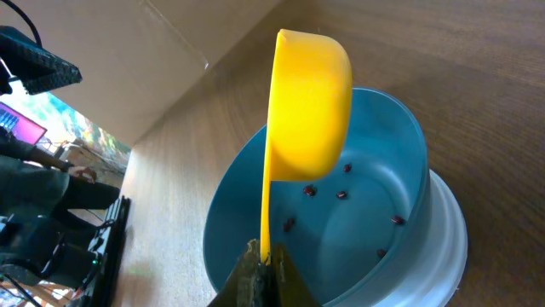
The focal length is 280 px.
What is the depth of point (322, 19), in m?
0.59
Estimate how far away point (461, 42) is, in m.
0.31
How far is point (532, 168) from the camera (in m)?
0.20
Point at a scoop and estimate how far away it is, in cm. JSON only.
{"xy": [311, 82], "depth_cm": 9.6}
